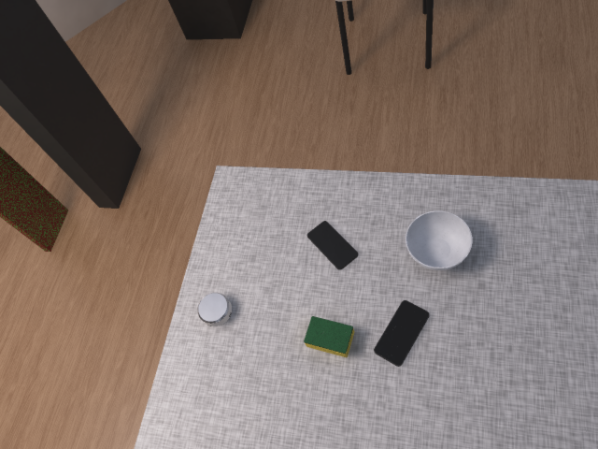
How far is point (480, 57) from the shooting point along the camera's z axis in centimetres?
256.1

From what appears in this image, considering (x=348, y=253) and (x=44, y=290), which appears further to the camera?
(x=44, y=290)

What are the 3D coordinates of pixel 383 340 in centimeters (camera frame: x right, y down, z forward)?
(20.3, 27.7, 130.1)

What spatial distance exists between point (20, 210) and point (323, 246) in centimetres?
147.9

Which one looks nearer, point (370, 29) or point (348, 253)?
point (348, 253)

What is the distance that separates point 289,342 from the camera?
1350mm

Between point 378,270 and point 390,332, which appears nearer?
point 390,332

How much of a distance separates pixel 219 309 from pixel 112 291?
108.9 cm

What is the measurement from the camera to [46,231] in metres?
2.424

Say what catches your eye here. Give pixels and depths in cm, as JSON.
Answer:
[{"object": "phone", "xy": [401, 333], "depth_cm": 130.1}, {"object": "can", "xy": [214, 310], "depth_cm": 139.2}, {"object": "sponge", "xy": [329, 336], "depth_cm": 129.7}]

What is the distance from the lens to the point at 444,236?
4.615 feet

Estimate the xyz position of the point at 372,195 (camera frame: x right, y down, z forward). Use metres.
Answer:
(0.205, -0.080, 1.513)

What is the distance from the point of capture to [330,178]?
1569 millimetres

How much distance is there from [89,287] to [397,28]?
6.368ft

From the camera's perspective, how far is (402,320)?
131.6 centimetres

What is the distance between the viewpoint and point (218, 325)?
1395 millimetres

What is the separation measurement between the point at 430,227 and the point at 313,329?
0.406 metres

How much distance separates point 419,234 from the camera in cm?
140.8
